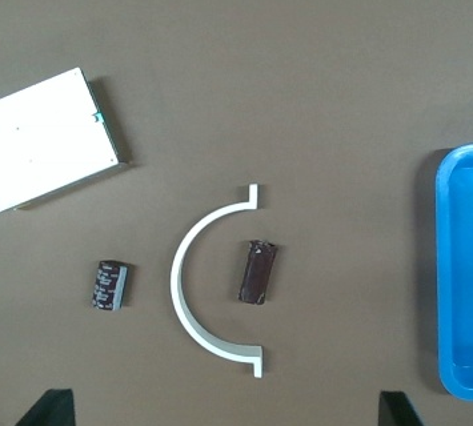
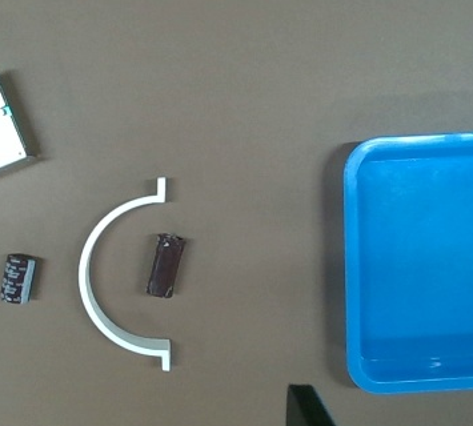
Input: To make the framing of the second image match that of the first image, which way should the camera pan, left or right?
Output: left
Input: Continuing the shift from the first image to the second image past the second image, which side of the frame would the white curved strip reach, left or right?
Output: left
